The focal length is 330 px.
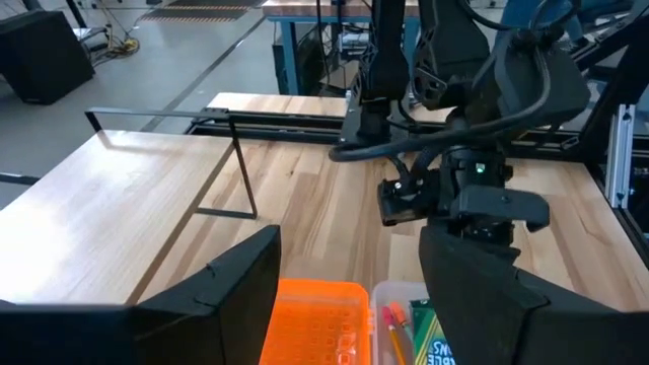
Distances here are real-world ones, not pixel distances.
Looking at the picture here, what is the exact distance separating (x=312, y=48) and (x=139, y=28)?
332.9cm

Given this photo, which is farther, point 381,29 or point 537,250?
point 381,29

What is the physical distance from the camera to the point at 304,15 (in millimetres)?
1530

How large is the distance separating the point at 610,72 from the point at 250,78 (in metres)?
2.690

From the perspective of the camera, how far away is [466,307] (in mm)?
78

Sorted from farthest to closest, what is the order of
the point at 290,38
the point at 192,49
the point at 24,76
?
the point at 192,49 → the point at 24,76 → the point at 290,38

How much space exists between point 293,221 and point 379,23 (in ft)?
1.076

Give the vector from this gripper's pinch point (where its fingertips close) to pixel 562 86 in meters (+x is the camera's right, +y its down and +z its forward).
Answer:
(0.174, -0.096, 0.145)

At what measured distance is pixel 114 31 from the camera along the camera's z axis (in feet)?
12.740

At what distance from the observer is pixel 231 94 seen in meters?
0.823

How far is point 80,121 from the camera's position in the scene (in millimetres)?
2482

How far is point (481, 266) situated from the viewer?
7.6 cm

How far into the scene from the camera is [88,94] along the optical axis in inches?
110.26

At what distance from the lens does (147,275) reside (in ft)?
0.903

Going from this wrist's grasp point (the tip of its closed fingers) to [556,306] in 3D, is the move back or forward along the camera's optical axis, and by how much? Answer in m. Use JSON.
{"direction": "back", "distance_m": 0.052}

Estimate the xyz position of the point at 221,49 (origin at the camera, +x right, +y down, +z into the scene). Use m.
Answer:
(-1.100, -1.422, 3.412)

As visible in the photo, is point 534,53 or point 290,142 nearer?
point 534,53

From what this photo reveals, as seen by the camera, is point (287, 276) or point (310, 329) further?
point (287, 276)

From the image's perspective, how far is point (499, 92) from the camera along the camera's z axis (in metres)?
0.272

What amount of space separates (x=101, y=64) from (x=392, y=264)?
12.934ft

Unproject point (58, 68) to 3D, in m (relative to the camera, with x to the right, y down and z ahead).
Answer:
(-2.257, -0.983, 2.729)

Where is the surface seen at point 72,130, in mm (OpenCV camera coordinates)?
(-1868, -404, 2385)

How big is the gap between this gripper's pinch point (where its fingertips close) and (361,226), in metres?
0.385

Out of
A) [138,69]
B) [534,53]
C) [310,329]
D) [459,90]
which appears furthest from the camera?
[138,69]

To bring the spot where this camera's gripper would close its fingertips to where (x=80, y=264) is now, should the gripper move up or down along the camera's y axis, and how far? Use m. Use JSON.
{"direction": "down", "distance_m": 0.049}

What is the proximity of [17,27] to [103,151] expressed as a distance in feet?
10.049

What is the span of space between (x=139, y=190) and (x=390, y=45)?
16.17 inches
